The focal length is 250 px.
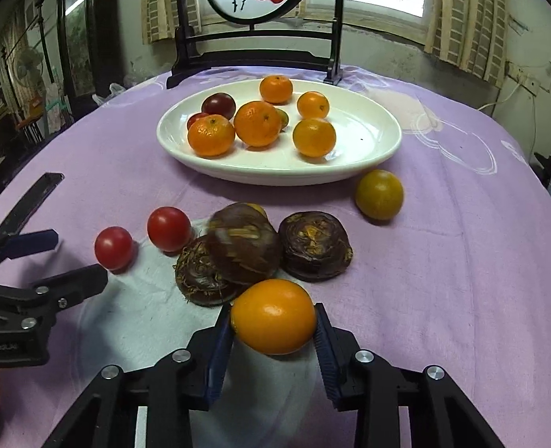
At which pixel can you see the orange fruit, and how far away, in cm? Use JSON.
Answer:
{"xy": [273, 316], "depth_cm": 9.7}

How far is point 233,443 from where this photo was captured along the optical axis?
8.0 cm

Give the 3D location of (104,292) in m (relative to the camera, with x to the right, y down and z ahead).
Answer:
(-0.117, 0.044, 0.134)

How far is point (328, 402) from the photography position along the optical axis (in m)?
0.095

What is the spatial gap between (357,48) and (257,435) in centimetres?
116.3

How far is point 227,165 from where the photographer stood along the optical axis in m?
0.158

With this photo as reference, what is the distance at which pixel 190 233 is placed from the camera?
15.6 centimetres

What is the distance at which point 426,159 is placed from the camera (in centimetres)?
23.8

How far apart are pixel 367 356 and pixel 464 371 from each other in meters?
0.096

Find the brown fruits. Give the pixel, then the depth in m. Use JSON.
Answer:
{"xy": [244, 247], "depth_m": 0.114}

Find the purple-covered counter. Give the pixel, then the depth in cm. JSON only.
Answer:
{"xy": [452, 295], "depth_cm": 13.1}

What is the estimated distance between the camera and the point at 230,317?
106mm

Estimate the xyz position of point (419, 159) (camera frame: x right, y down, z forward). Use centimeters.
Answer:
(16.1, -7.6, 23.7)

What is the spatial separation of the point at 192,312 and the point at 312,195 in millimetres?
123

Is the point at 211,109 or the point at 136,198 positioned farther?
the point at 211,109

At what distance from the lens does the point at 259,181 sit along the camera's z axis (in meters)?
0.168

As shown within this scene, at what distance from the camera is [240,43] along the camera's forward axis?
3.077ft

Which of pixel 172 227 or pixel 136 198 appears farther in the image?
pixel 136 198

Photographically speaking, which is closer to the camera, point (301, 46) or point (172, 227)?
point (172, 227)

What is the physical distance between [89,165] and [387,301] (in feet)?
1.149
